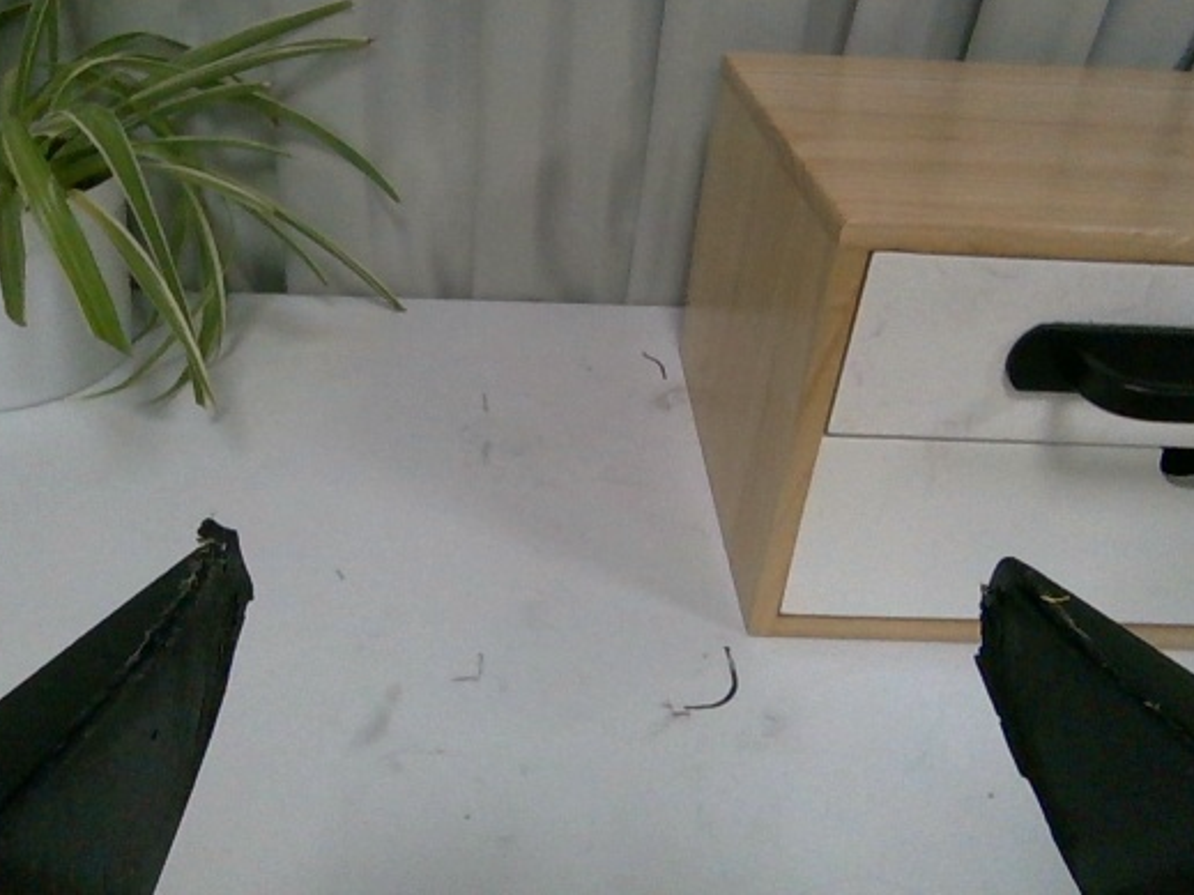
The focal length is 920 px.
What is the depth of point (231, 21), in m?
0.578
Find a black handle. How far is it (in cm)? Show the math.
Location: (1174, 376)
Opposite edges: (1128, 415), (1132, 328)
Size in pixels = sqrt((1132 - 1128)**2 + (415 - 328)**2) = 87 px
Physical size ~ 3.3 cm
Distance from the camera = focal length * physical size / size in pixels = 920 * 3.3 / 87 = 34.9 cm
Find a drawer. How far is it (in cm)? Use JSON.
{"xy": [939, 318], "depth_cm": 33.3}
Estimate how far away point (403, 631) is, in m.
0.423
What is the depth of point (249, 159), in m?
0.629
